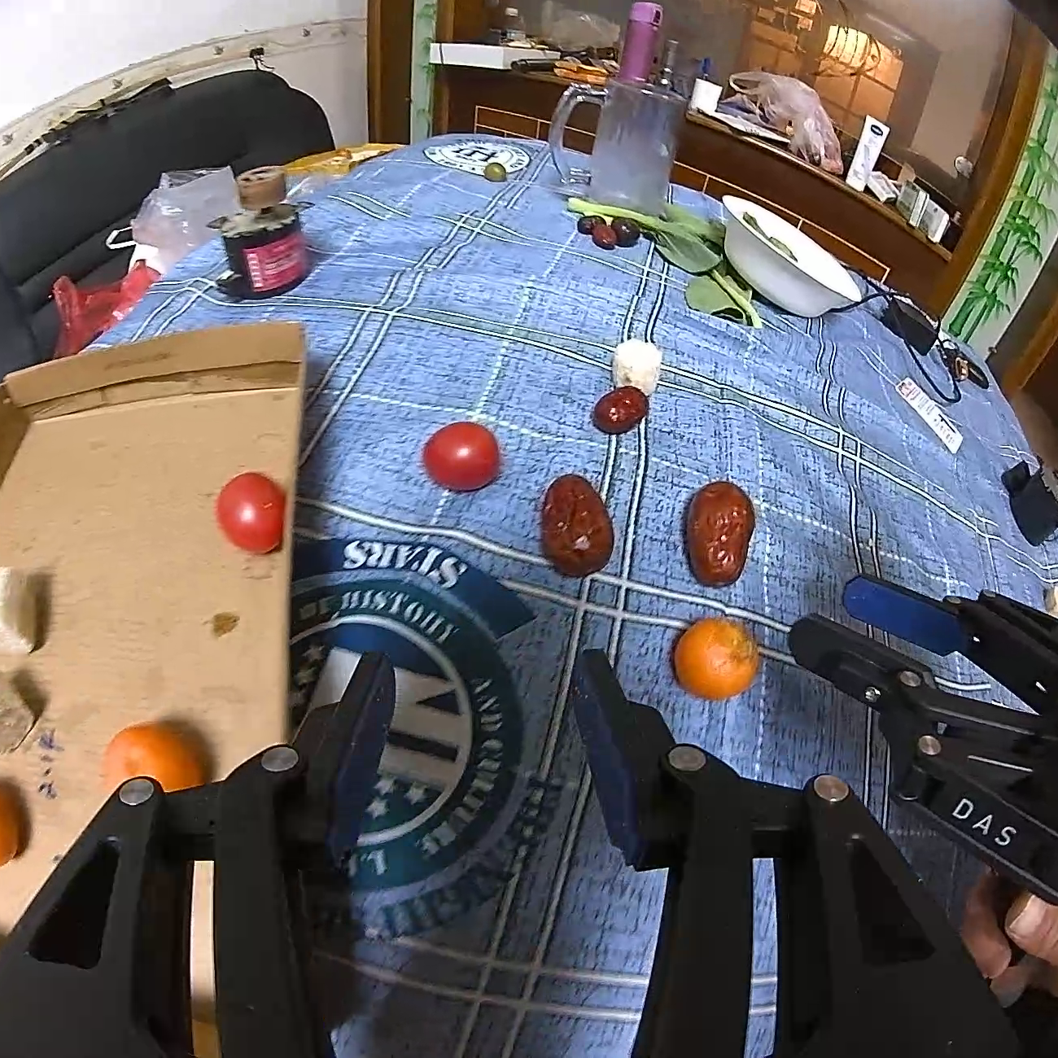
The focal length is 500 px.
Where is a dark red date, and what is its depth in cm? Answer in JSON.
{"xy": [577, 534], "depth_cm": 19.0}
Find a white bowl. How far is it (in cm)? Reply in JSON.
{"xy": [807, 284], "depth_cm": 30.3}
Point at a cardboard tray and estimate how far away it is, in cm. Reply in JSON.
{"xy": [89, 472], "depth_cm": 20.0}
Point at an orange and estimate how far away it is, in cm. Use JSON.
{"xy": [717, 655], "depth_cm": 16.3}
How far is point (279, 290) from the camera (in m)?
0.30
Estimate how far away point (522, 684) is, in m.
0.18
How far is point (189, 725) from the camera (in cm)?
14.8
